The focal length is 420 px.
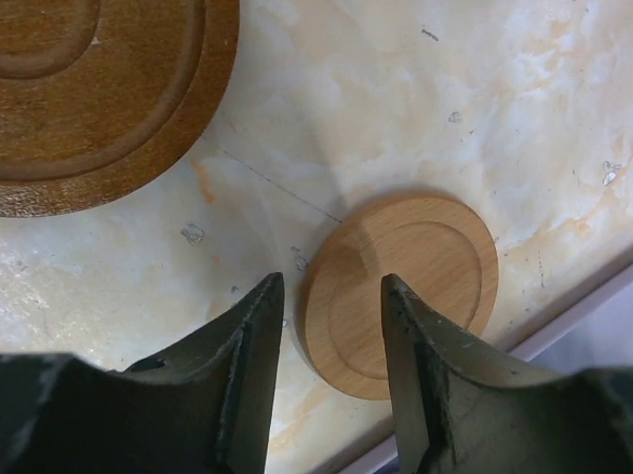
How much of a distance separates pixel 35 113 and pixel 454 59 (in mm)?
132

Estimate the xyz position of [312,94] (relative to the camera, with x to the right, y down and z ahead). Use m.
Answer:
(-0.001, -0.046, 0.136)

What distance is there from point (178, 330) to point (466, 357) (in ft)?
0.337

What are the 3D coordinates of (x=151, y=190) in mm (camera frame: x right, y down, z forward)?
(-50, -14, 130)

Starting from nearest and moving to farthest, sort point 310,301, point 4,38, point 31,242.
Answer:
point 4,38 < point 31,242 < point 310,301

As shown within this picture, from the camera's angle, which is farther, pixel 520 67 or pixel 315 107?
pixel 520 67

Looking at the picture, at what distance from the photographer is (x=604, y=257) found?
0.687 feet

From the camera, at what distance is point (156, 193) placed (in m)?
0.130

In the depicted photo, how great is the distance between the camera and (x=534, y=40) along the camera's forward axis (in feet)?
0.514

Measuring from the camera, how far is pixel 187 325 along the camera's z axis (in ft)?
0.483

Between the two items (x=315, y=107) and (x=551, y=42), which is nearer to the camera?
(x=315, y=107)

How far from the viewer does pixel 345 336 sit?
163 millimetres

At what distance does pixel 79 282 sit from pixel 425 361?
10.8 centimetres

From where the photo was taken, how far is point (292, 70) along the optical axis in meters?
0.132

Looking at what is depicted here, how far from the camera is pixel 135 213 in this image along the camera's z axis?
13.0 centimetres

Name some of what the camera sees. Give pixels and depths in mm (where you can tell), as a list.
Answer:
- small light brown coaster (416,279)
- larger dark brown coaster (88,68): 108 mm

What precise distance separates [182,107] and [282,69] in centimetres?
3.5

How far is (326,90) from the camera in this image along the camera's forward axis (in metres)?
0.137
